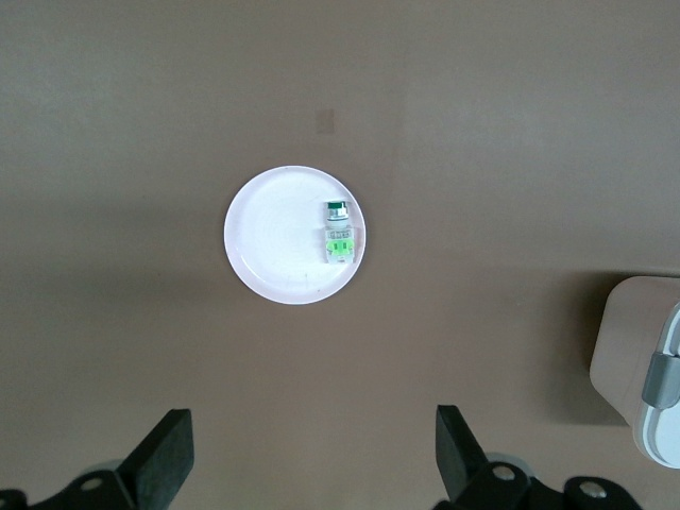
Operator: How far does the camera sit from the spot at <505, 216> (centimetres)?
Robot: Looks like 56.8 cm.
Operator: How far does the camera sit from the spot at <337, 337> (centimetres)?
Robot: Looks like 59.4 cm.
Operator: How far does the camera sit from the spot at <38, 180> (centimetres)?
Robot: Looks like 51.8 cm.
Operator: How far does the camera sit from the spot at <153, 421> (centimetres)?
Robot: Looks like 60.6 cm.
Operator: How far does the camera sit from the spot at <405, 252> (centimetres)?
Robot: Looks like 57.1 cm.
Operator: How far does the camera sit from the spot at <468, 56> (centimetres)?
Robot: Looks like 51.7 cm.
